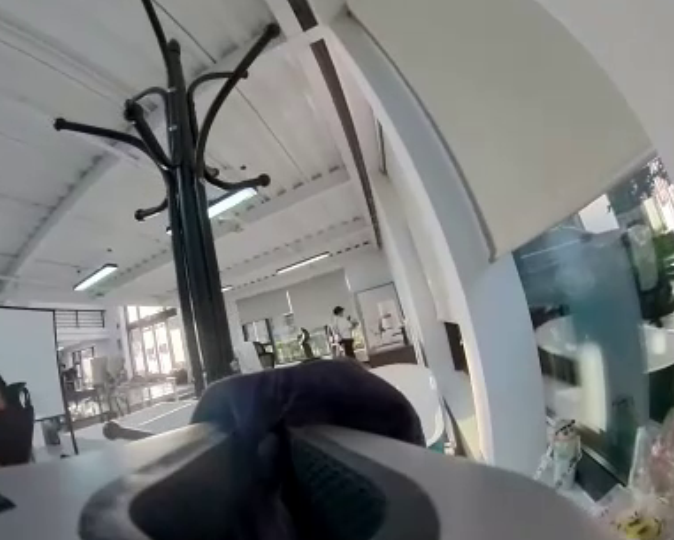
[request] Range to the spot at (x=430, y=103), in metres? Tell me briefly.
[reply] About 0.9 m from the camera.
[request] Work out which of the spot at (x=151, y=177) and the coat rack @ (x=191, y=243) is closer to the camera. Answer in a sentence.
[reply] The coat rack @ (x=191, y=243) is nearer.
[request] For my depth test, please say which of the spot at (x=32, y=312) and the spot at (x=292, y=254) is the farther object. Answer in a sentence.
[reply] It's the spot at (x=292, y=254).
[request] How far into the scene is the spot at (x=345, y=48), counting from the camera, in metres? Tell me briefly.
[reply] 1.2 m from the camera.
